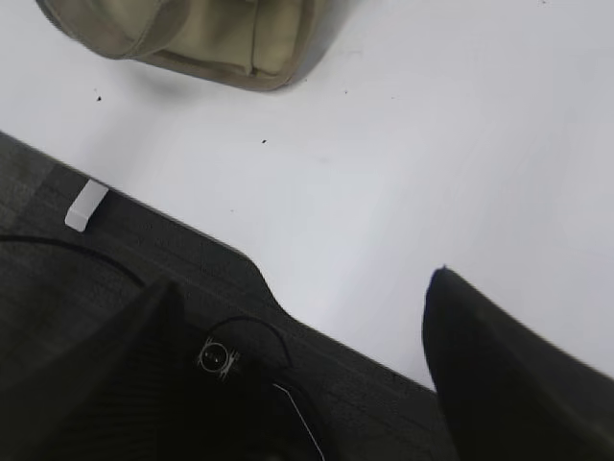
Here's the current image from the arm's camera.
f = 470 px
the bag near (191,39) further than 0.1 m from cam -> yes
Is point (162,261) nearer the camera than point (53,419), or is it the reverse? -> point (53,419)
What's the distance from my viewpoint to point (471,249), in metres? -> about 0.315 m
Estimate the distance from the camera to point (460,115). (in metres) -> about 0.348 m
